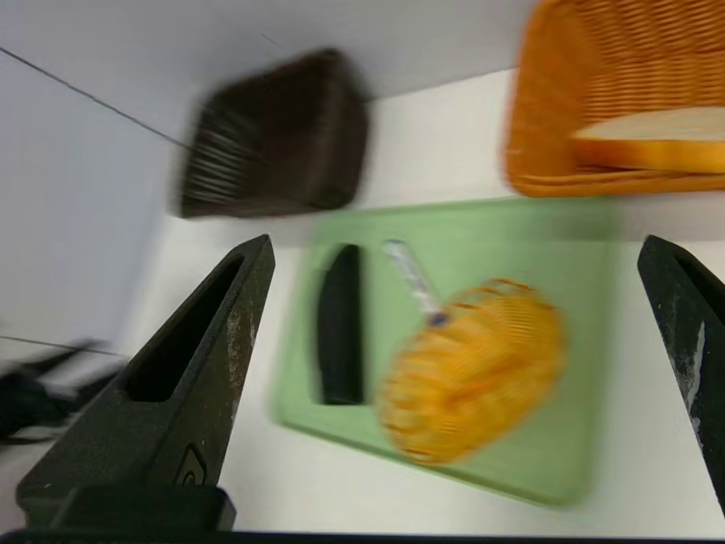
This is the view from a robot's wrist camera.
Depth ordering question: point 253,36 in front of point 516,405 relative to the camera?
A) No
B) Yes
A) No
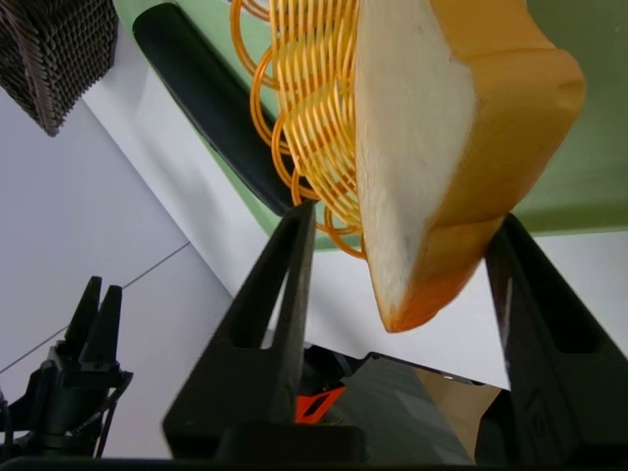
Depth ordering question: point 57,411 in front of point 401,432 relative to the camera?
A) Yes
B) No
A) Yes
